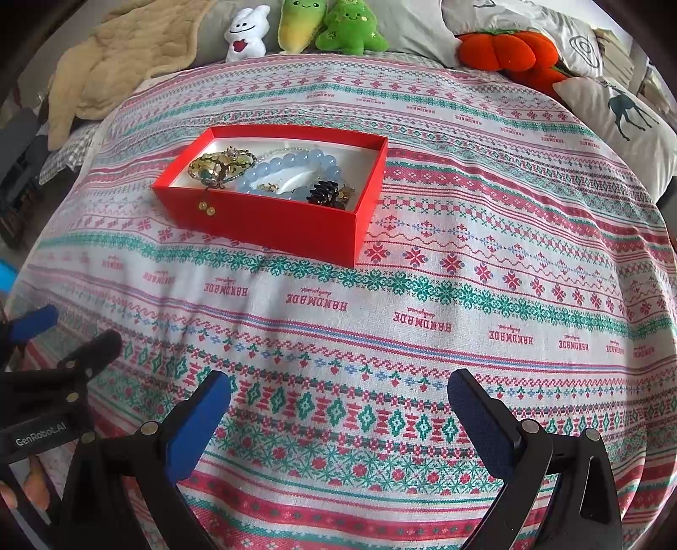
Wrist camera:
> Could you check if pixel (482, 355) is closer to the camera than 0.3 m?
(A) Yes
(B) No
A
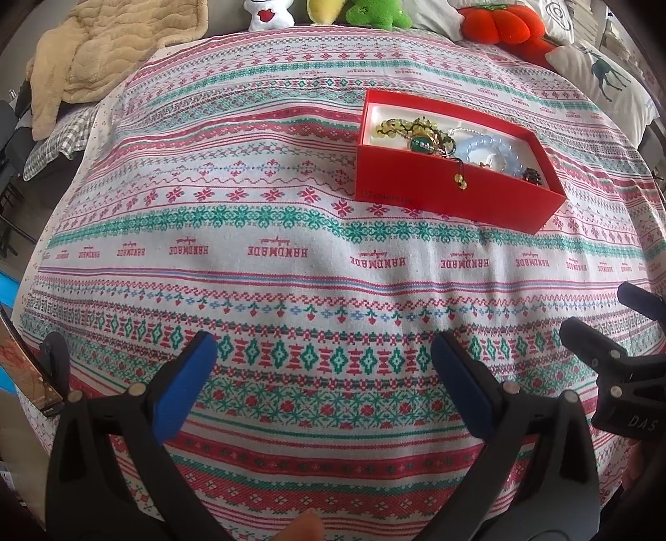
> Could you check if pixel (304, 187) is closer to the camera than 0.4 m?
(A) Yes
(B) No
A
